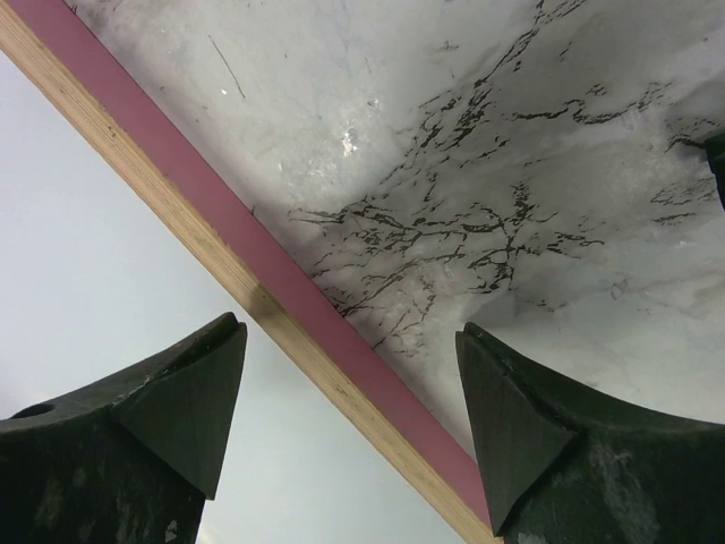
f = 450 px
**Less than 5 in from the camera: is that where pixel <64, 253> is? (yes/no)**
no

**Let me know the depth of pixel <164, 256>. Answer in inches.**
7.3 in or so.

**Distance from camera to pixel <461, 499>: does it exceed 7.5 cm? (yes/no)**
yes

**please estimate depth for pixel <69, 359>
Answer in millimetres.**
251 mm or so.

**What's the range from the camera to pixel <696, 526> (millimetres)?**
46 mm from the camera.

